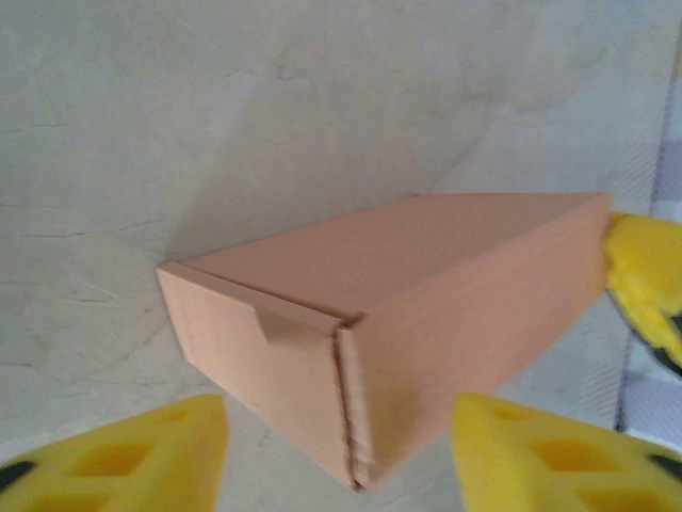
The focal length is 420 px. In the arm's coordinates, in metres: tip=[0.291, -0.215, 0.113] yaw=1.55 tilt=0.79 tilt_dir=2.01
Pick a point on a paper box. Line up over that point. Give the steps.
Paper box: pixel (346, 325)
Where the gripper would land: (338, 415)
Gap right in the picture: about -0.001 m
Gap up in the picture: about 0.022 m
Picture right, in the arm's axes = (cos(yaw), sin(yaw)) = (cos(1.55), sin(1.55)) = (0.021, 1.000)
Picture up, in the arm's axes = (-sin(yaw), cos(yaw)) = (-1.000, 0.021)
Move = gap right * picture right + gap up * picture up = -0.001 * (0.021, 1.000) + 0.022 * (-1.000, 0.021) = (-0.022, -0.001) m
New position = tip + move = (0.291, -0.215) + (-0.022, -0.001) = (0.269, -0.216) m
Distance to move = sqrt((-0.022)^2 + (-0.001)^2) = 0.022 m
Lined up to begin with (within 0.02 m)? 0.022 >= 0.02, so no
